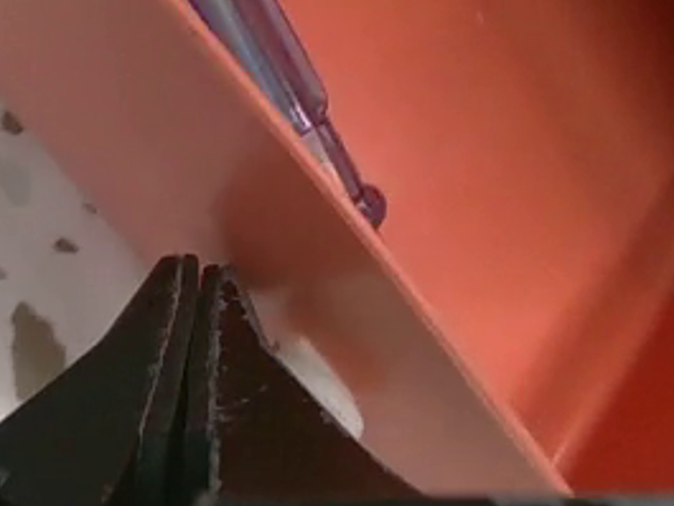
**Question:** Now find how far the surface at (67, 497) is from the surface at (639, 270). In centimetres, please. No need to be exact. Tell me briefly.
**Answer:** Just about 20 centimetres.

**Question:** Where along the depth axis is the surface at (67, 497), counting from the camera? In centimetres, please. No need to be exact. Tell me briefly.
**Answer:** About 7 centimetres from the camera.

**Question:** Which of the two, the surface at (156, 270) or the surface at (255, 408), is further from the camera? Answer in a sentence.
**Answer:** It's the surface at (156, 270).

